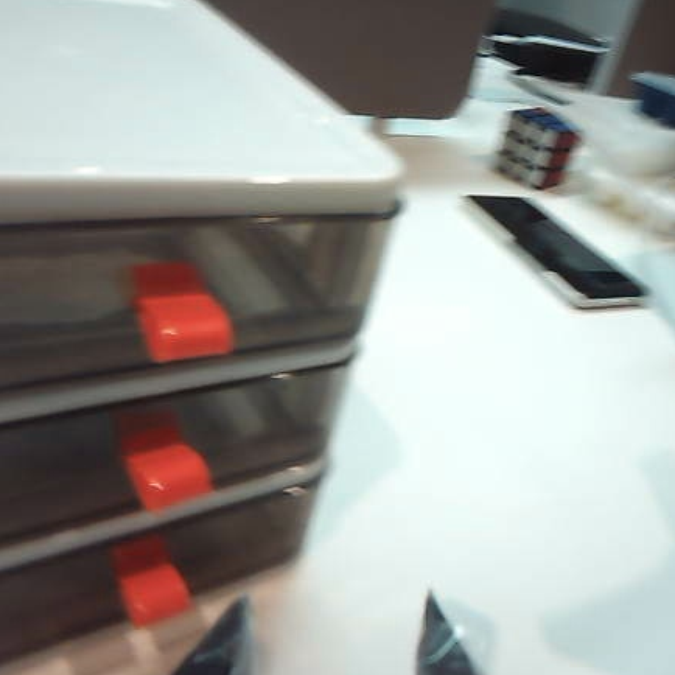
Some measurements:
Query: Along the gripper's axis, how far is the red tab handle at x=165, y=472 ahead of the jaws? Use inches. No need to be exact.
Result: About 3 in along the axis.
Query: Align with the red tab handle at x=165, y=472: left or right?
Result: Left, I think.
